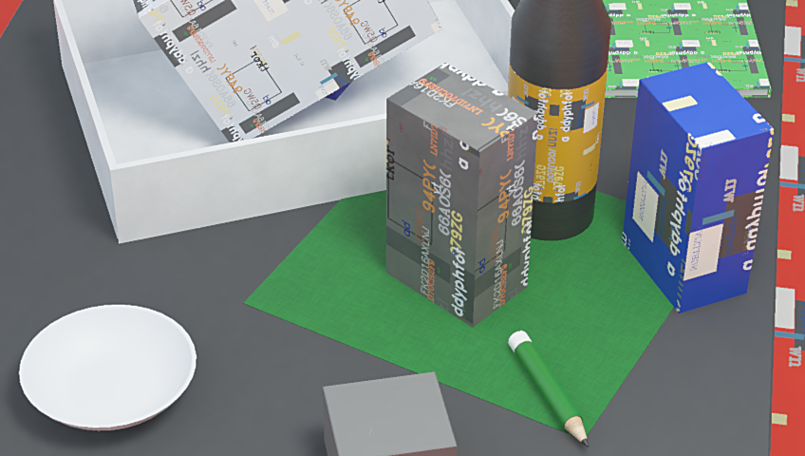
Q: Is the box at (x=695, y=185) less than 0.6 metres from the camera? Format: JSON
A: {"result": false}
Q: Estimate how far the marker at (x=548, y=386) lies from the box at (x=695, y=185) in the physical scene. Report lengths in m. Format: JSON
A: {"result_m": 0.18}
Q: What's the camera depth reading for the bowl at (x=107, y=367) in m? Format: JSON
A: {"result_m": 1.39}
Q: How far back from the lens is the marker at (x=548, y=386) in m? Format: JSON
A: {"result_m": 1.36}
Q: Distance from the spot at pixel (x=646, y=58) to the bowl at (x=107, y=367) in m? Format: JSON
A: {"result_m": 0.59}
